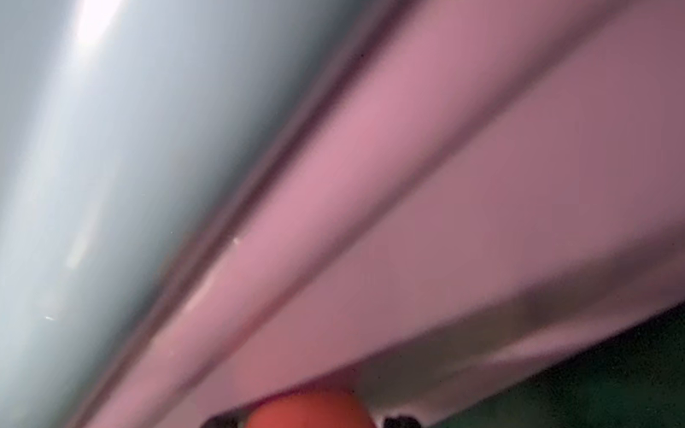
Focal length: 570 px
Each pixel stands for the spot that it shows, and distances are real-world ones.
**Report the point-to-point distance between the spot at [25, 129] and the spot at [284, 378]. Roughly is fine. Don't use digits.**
Sixty-one millimetres.

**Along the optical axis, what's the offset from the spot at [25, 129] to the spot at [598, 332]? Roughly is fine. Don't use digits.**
Fifty-six millimetres.

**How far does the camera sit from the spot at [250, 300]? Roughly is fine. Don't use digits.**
Seventy millimetres.

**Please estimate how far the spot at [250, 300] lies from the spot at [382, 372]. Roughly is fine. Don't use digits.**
Forty-two millimetres.

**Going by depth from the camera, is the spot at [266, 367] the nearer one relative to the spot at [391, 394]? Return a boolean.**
True

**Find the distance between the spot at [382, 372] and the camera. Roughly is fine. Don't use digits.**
One hundred five millimetres.

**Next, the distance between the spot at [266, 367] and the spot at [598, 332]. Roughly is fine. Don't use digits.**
Fifty-four millimetres.

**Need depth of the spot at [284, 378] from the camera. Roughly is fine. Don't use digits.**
Ninety-six millimetres.

